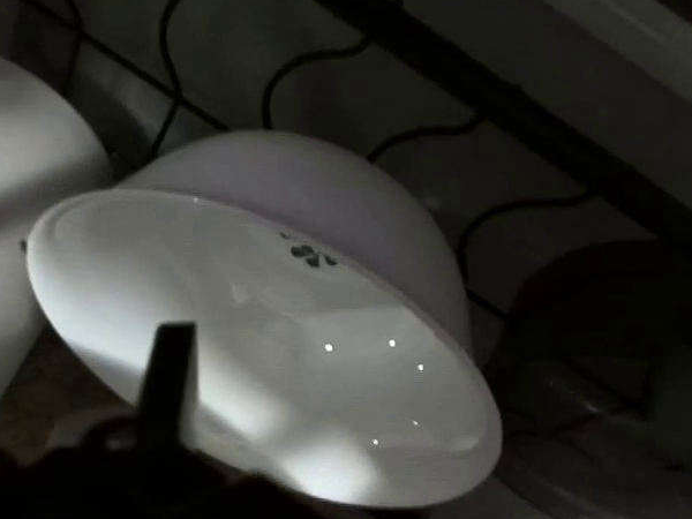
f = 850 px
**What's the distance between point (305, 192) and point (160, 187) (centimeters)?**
3.5 cm

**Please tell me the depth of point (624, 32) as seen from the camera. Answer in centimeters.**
21.2 cm

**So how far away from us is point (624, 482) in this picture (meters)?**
0.303 m

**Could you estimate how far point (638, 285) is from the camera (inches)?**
9.4 in

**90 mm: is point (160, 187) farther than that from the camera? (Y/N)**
Y

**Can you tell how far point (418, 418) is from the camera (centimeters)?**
27.9 cm

